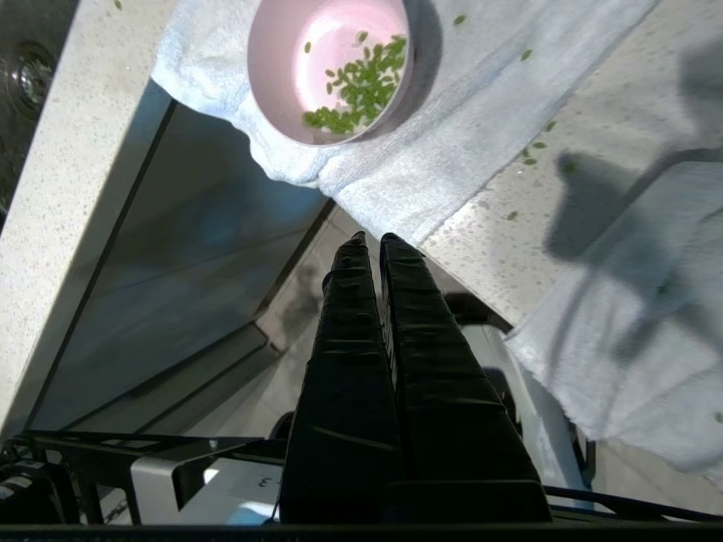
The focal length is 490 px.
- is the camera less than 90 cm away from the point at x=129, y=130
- Yes.
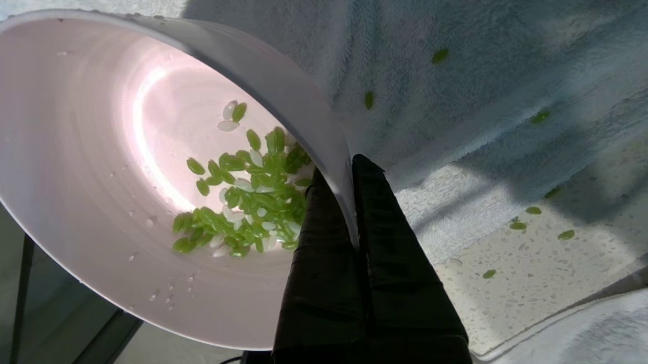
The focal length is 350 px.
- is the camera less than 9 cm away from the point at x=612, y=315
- No.
